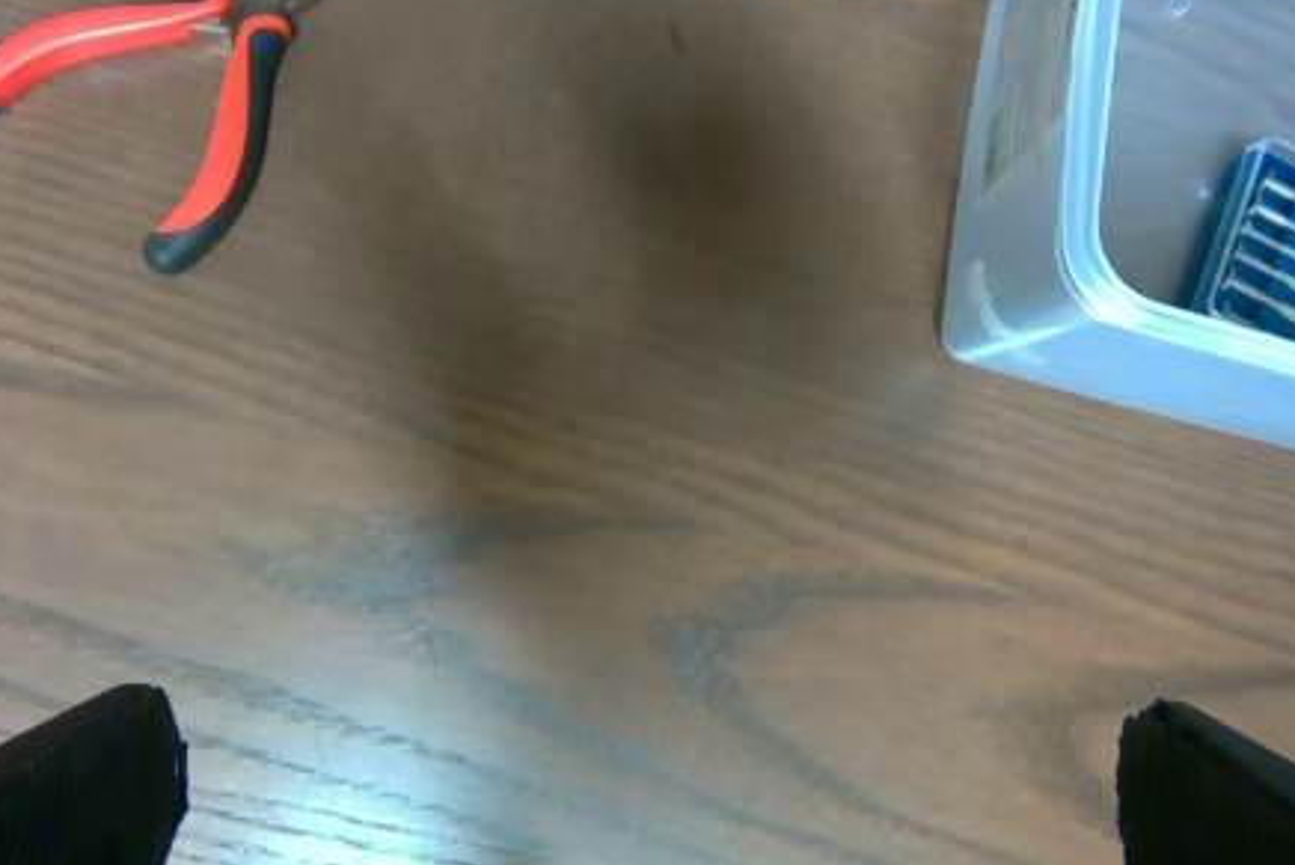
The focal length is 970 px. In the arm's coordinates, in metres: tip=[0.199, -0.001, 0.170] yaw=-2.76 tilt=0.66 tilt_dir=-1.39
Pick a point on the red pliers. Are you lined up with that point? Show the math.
Red pliers: at (75, 37)
Spot straight below the gripper: (551, 643)
Gap right in the image ≈ -0.141 m
Gap up in the image ≈ 0.169 m
Image right, in the arm's axes = (cos(yaw), sin(yaw)) = (cos(-2.76), sin(-2.76)) = (-0.928, -0.372)
Image up, in the arm's axes = (-sin(yaw), cos(yaw)) = (0.372, -0.928)
Move = gap right × image right + gap up × image up = -0.141 × (-0.928, -0.372) + 0.169 × (0.372, -0.928) = (0.194, -0.104) m
New position = tip + move = (0.199, -0.001) + (0.194, -0.104) = (0.393, -0.105) m
Length of the move = √(0.194² + (-0.104)²) = 0.220 m
Lined up (within 0.02 m)? 0.220 ≥ 0.02, so no
